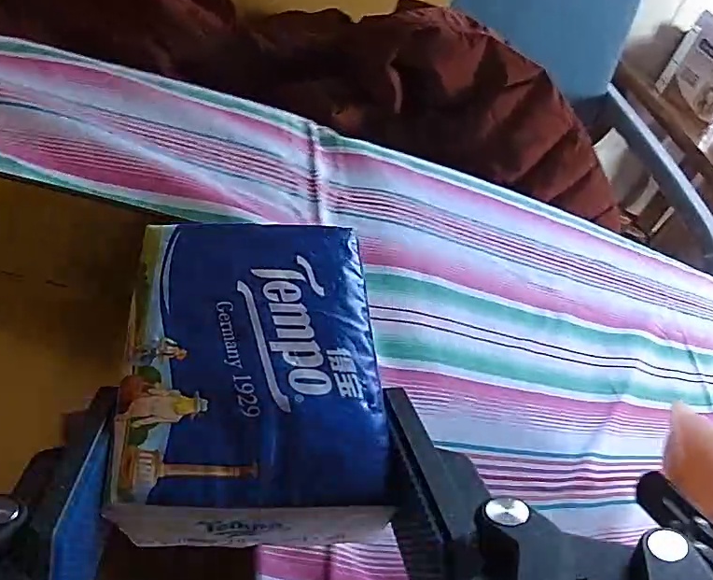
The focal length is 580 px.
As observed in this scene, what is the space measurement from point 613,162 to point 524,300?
1417mm

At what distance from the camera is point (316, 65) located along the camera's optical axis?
61.5 cm

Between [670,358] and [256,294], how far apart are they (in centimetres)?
41.1

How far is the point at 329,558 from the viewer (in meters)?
0.20

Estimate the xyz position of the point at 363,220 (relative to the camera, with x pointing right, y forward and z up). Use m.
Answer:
(0.004, 0.343, 0.041)

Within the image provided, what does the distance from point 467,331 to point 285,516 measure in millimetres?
231

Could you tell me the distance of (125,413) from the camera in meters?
0.10

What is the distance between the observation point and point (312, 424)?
0.10 m

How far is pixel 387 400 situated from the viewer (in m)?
0.11

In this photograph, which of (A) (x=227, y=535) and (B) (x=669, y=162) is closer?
(A) (x=227, y=535)

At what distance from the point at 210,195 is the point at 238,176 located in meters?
0.03

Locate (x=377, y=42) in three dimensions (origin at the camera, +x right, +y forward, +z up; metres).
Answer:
(0.028, 0.544, 0.248)

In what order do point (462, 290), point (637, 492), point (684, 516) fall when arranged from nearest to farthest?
point (684, 516), point (637, 492), point (462, 290)

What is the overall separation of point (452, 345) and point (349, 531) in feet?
0.65

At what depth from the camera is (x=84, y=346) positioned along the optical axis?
207mm

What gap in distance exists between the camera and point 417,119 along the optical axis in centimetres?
58.2

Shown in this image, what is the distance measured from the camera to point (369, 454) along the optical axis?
3.97 inches

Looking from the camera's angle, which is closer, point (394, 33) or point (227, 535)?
point (227, 535)

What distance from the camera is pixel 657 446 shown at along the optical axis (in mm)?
335

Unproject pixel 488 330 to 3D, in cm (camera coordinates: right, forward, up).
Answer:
(7.7, 32.6, -2.4)

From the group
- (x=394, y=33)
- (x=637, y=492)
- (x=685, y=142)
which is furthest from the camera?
(x=685, y=142)

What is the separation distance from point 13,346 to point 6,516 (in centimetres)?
15.1

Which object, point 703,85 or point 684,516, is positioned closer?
point 684,516
